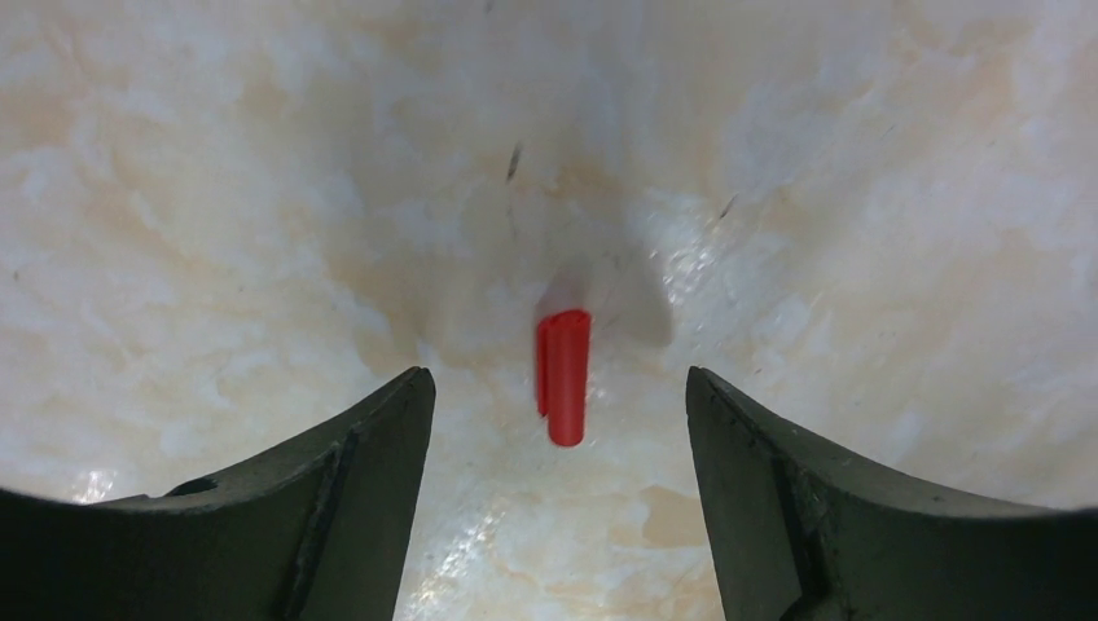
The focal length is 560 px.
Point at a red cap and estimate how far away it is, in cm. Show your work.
Position in the image: (565, 339)
Edge pixels: (536, 378), (587, 378)
Span in the image = 587 - 536 = 51 px
True span ≈ 1.5 cm
Depth = focal length × true span / span in the image = 560 × 1.5 / 51 = 16.5 cm
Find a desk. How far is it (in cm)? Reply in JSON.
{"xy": [259, 194], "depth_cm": 13.6}
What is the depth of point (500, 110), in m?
0.131
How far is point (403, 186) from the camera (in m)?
0.138
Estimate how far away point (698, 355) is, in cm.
16.5
